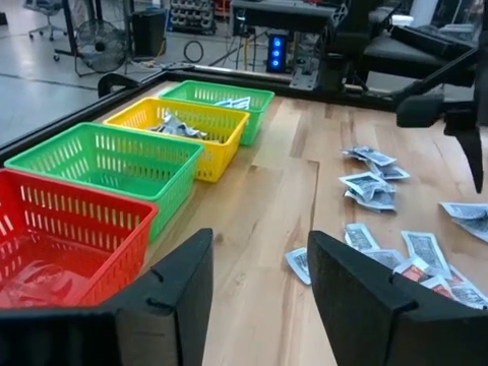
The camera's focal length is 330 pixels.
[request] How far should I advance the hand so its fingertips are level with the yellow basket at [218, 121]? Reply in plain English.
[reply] For the fingertips to be even with the yellow basket at [218, 121], the arm must advance 37.1 cm.
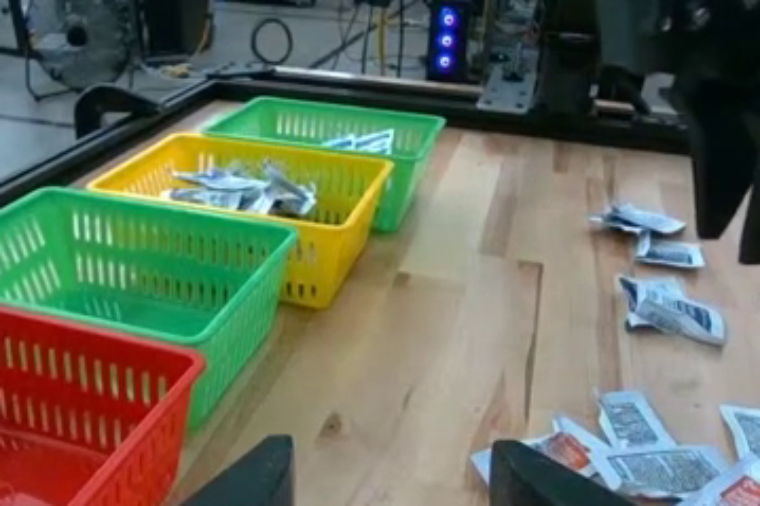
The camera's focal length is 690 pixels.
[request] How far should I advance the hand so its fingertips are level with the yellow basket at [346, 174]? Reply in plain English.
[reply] For the fingertips to be even with the yellow basket at [346, 174], the arm must advance 39.5 cm.
